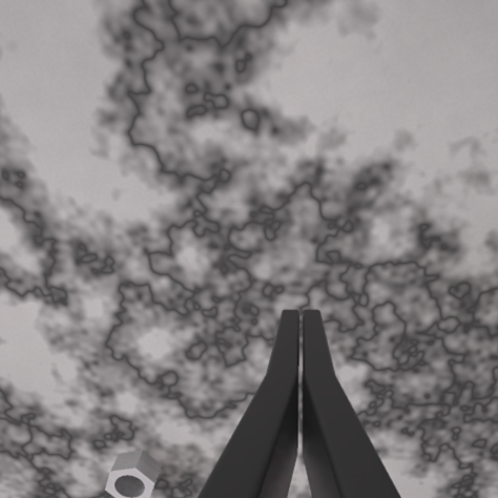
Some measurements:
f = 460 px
### How far is it, along the gripper's heading, from the fingertips to the nut at x=131, y=484 in cm? Just the number.
3

### how much up/down does the arm need to go, in the gripper's own frame, to face the nut at x=131, y=484 straight on
Measure in cm. Just the number. Count up as positive.
-8

### The spot at x=261, y=108: left or right of the hand?
left

